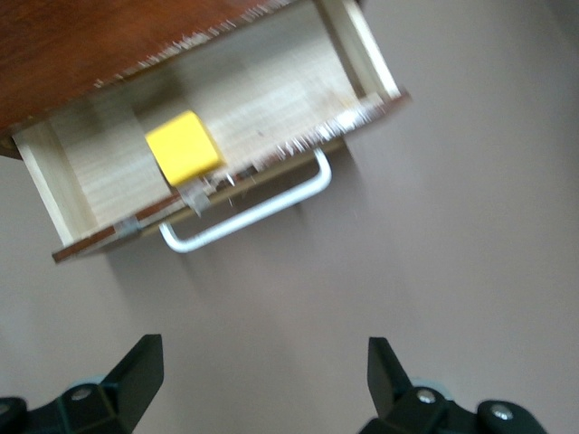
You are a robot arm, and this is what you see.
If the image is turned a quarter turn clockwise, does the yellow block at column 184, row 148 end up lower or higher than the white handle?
higher

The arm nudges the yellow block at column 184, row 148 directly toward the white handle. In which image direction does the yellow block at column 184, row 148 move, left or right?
right

